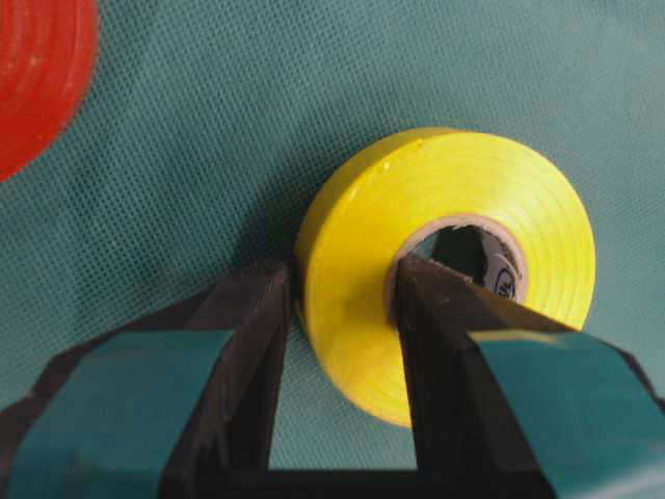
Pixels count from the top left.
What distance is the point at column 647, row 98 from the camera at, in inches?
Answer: 7.1
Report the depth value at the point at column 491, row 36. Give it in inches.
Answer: 6.5
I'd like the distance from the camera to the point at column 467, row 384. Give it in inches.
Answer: 3.5
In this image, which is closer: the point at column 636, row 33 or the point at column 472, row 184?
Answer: point at column 472, row 184
